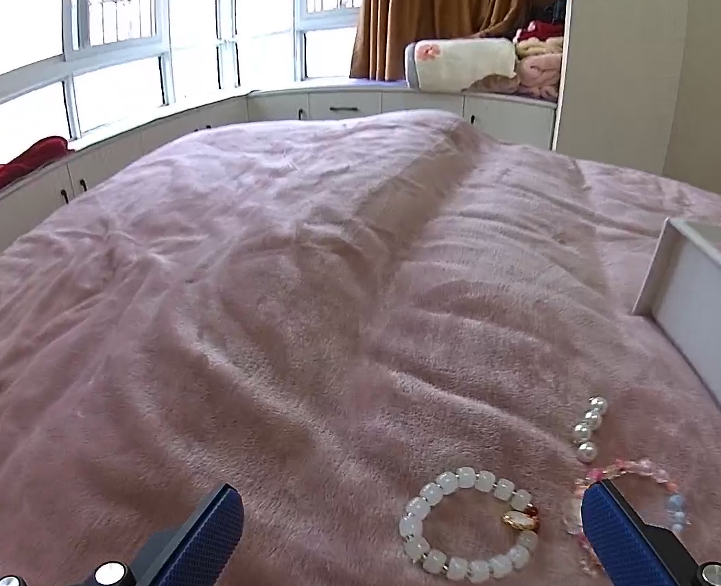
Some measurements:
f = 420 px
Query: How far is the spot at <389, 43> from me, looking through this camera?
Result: ~73.8 in.
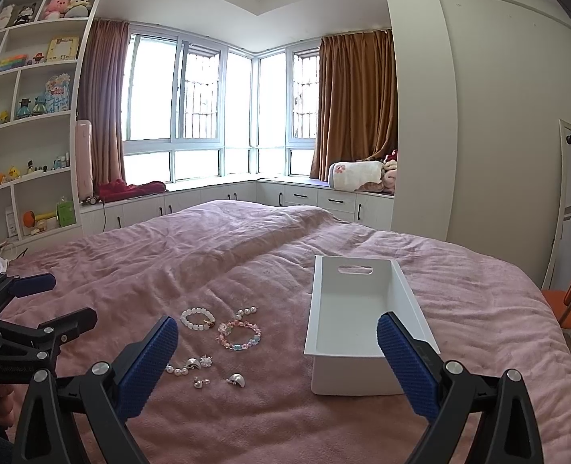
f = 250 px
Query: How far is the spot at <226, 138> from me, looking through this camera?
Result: ~111.8 in.
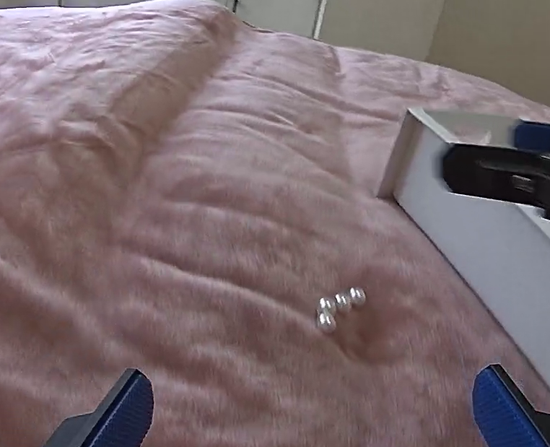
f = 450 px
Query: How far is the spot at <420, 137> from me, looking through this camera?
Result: ~14.7 in.
